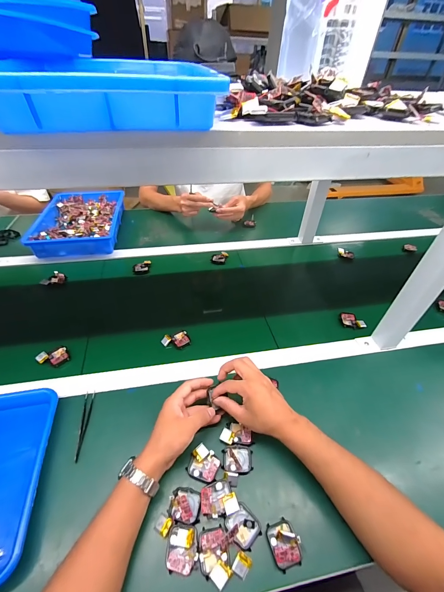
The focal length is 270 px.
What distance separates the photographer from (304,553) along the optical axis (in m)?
0.345

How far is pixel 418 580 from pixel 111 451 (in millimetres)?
429

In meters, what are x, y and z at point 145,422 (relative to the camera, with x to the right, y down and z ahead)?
(-0.136, 0.227, 0.475)

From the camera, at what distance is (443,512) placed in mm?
405

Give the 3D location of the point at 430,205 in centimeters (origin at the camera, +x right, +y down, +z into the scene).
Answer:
(81.1, -35.3, 103.2)

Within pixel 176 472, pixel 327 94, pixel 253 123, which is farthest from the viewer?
pixel 176 472

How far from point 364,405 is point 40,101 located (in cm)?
61.0

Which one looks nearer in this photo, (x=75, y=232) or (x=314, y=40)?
(x=314, y=40)

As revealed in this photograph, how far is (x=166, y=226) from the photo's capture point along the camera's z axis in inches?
37.22

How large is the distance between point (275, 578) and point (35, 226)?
996 millimetres

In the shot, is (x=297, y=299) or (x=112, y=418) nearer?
(x=112, y=418)

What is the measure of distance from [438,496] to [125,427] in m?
0.512

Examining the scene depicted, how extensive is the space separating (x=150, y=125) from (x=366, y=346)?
573mm

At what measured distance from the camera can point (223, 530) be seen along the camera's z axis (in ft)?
1.174

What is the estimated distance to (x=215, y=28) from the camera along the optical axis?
674mm

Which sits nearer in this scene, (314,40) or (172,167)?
(172,167)

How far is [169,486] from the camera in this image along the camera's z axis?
391 mm

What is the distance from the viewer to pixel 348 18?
1.498ft

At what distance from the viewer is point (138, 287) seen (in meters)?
0.722

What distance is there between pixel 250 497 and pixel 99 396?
0.301 metres

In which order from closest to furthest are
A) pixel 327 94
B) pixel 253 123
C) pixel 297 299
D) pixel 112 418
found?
1. pixel 253 123
2. pixel 327 94
3. pixel 112 418
4. pixel 297 299

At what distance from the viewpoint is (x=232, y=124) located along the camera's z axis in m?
0.306

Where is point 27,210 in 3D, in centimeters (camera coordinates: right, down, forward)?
(-76.0, -33.3, 103.7)
